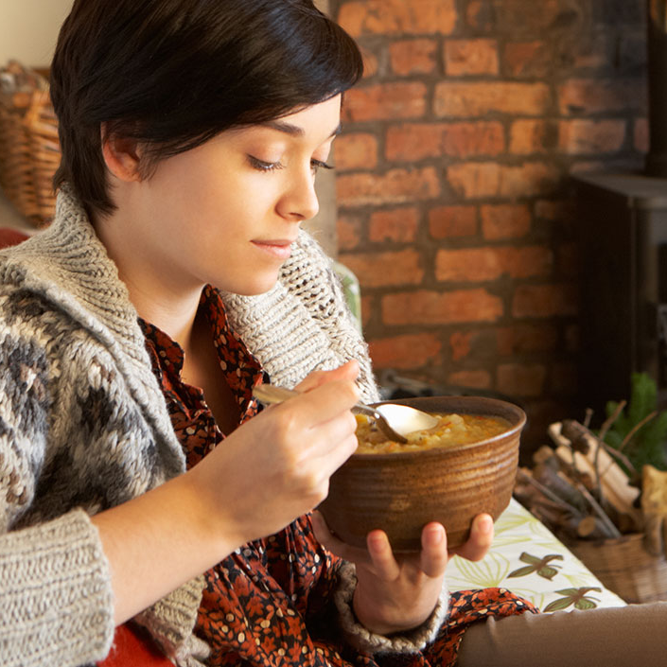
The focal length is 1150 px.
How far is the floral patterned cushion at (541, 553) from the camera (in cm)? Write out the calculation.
Endpoints: (511, 500), (622, 606)
Real span ≈ 20.5 cm
Apparent span = √((622 − 511)² + (606 − 500)²) = 153 px
Distance from the camera = focal length × real span ÷ apparent span = 1150 × 20.5 ÷ 153 = 154.1 cm
